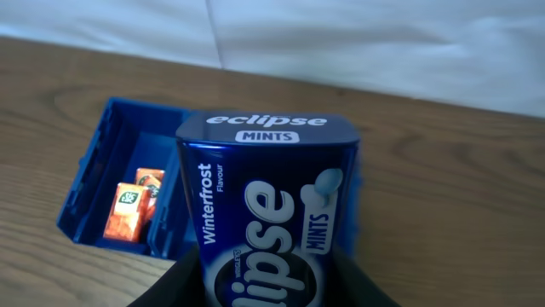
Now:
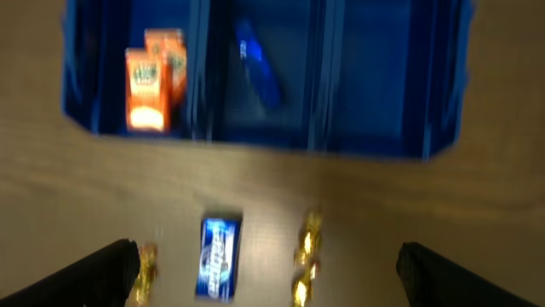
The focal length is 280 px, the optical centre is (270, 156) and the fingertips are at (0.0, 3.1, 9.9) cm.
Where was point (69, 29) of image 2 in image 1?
[83, 165]
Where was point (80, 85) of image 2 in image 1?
[77, 205]
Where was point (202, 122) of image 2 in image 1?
[159, 242]
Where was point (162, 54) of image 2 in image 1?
[145, 186]
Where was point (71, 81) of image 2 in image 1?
[71, 201]
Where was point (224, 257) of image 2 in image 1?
out of view
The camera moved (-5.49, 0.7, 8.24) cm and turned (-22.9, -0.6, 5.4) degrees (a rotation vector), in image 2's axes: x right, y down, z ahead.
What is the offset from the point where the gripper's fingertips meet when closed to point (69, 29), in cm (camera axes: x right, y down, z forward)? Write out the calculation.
Match in image 1: (83, 165)
Lens distortion: small, but the point shifts too little to triangulate reliably
Depth ≈ 20.4 cm
Right of the camera ≈ -14.9 cm
Down from the camera ≈ -9.3 cm
Offset = (right, down, depth) - fingertips = (-14.9, -9.3, 20.4) - (0.0, 3.1, 9.9) = (-14.9, -12.4, 10.5) cm
Between the fingers? no
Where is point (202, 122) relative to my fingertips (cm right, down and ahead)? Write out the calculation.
Match in image 1: (159, 242)
Lens distortion: small
With the camera's turn undone = (159, 242) rotated by (22.9, 0.6, -5.4) degrees = (170, 137)
Parallax in x = 170 - 202 = -32 px
Pixels from centre = 170 - 270 = -100 px
Depth = (focal length * move right - pixels from centre * move ahead) / parallax = (280 * (-5.49) - (-100) * 8.24) / (-32) = (-1537.2 - (-824)) / (-32) = -713.2 / (-32) = 22.3 cm
Right of the camera = (x - centre x) * depth / focal length = (202 - 270) * 22.3 / 280 = -5.4 cm
Down from the camera = (y - centre y) * depth / focal length = (122 - 156) * 22.3 / 280 = -2.7 cm
Offset = (right, down, depth) - fingertips = (-5.4, -2.7, 22.3) - (0.0, 3.1, 9.9) = (-5.4, -5.8, 12.4) cm
Between the fingers? no
